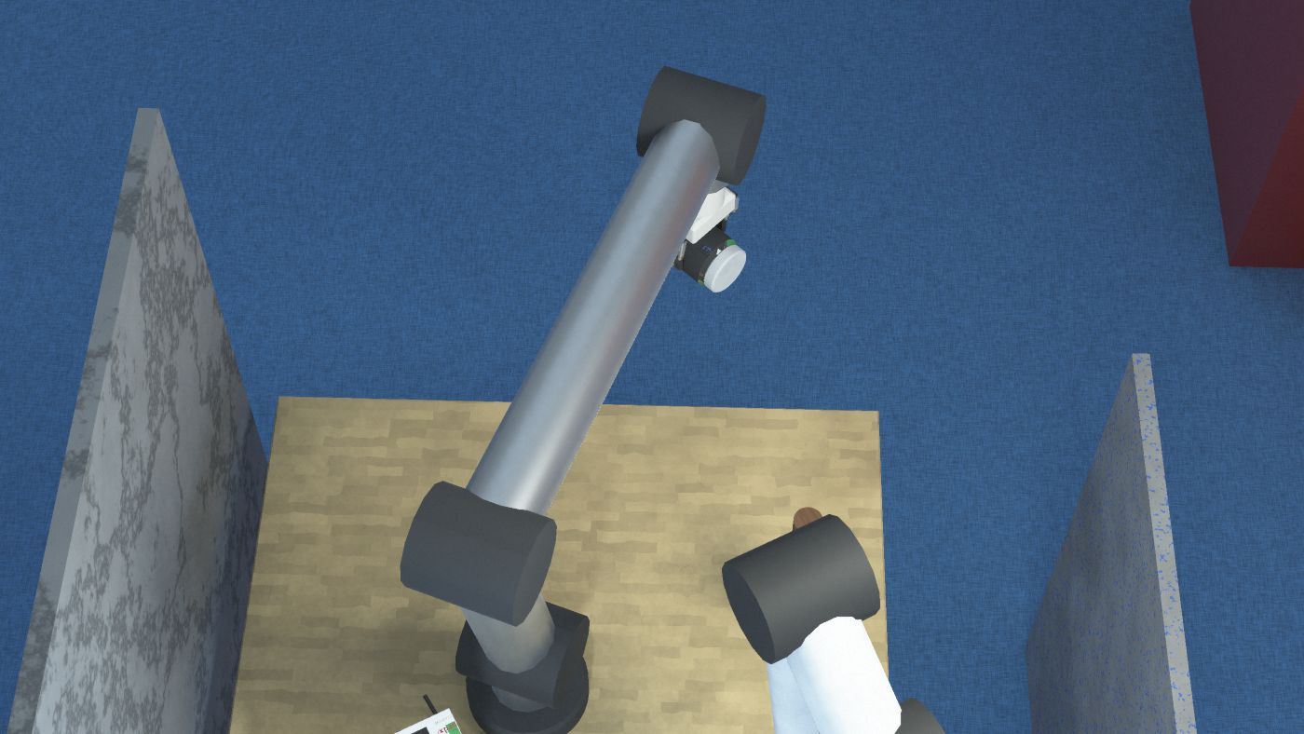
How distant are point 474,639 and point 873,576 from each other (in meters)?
0.50

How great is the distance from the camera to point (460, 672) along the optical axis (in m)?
2.11

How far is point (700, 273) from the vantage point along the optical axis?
230.6 centimetres

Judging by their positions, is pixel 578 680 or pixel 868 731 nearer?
pixel 868 731

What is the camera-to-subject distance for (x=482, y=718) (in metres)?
2.16

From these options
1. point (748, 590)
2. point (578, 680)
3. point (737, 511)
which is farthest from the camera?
point (737, 511)

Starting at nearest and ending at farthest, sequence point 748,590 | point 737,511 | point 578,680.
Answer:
point 748,590
point 578,680
point 737,511

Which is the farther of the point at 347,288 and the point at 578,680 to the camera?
the point at 347,288

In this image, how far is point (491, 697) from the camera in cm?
217.4

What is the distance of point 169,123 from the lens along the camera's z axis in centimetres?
348.1

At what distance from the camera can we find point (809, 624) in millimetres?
1740

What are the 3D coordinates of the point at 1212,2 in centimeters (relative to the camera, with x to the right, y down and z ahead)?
(94.5, -61.5, 347.0)

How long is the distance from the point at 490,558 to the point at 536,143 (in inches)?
69.73

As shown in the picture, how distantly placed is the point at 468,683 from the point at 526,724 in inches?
3.08

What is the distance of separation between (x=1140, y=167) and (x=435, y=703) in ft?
5.77

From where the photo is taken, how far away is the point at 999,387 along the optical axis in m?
3.20

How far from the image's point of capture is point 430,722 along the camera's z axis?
1.89 metres

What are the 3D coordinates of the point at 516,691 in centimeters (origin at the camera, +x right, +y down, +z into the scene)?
(-13.8, 32.9, 208.7)

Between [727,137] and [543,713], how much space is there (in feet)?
2.07

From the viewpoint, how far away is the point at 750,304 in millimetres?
3284

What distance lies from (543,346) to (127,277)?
39.0cm

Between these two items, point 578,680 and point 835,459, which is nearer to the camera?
point 578,680

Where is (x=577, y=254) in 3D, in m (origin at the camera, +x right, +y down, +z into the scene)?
(-0.120, -0.182, 3.335)
